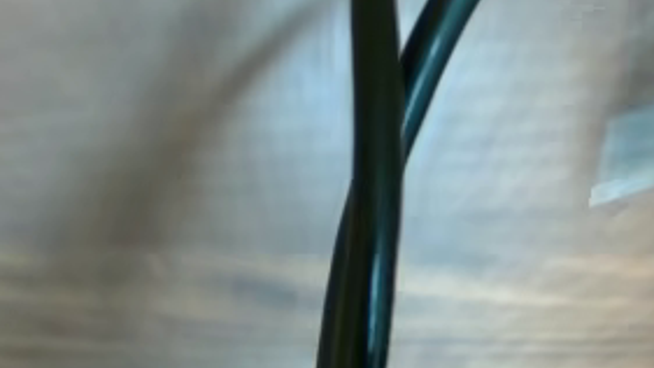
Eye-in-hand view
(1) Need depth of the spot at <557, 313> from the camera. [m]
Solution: 0.230 metres
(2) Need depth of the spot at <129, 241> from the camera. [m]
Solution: 0.213 metres
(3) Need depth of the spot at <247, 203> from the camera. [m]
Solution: 0.216 metres
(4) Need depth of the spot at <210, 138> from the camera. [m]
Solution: 0.213 metres
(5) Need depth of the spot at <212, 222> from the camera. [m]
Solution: 0.215 metres
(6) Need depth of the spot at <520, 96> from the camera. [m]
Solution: 0.223 metres
